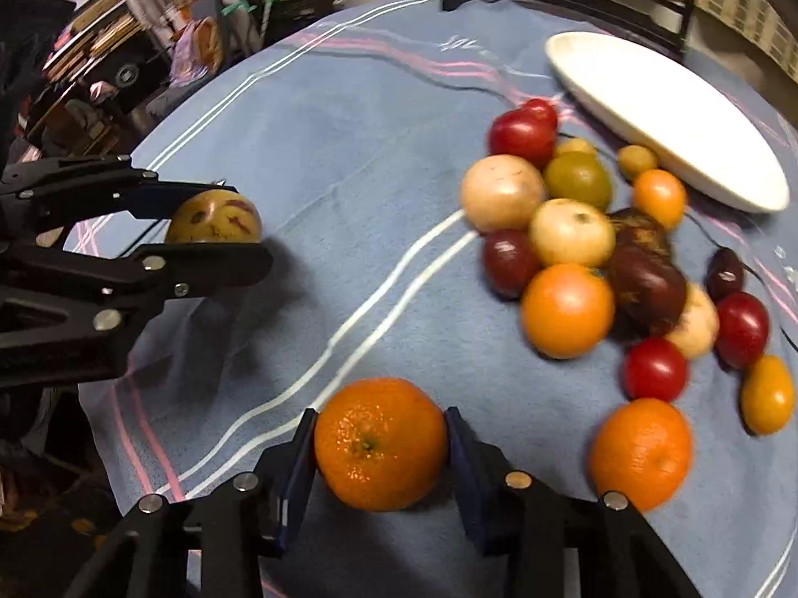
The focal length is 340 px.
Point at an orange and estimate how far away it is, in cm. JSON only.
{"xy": [380, 432], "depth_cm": 9.5}
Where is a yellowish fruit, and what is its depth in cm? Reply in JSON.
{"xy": [567, 231], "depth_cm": 12.5}
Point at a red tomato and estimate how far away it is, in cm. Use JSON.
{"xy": [518, 132], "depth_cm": 15.0}
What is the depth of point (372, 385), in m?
0.11
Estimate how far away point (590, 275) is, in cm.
11.3
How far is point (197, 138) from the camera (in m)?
0.26
